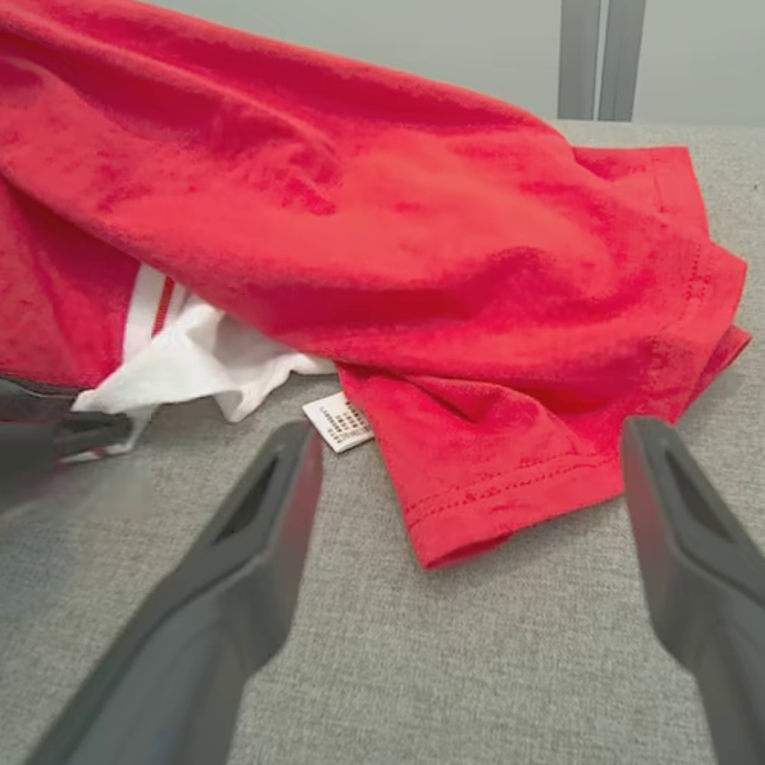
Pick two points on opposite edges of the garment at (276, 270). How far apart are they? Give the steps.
Physical span ≈ 14.4 cm
Opposite edges: (235, 421), (335, 55)
Span in pixels = √((335 - 235)² + (421 - 55)²) = 379 px
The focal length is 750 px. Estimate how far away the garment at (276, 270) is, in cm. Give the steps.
Distance = focal length × physical span / span in pixels = 750 × 14.4 / 379 = 28.5 cm
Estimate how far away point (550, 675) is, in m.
0.194
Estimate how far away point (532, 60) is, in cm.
73.0
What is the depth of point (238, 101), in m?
0.263
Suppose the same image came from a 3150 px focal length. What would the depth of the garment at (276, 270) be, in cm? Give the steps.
Distance = focal length × physical span / span in pixels = 3150 × 14.4 / 379 = 119.7 cm
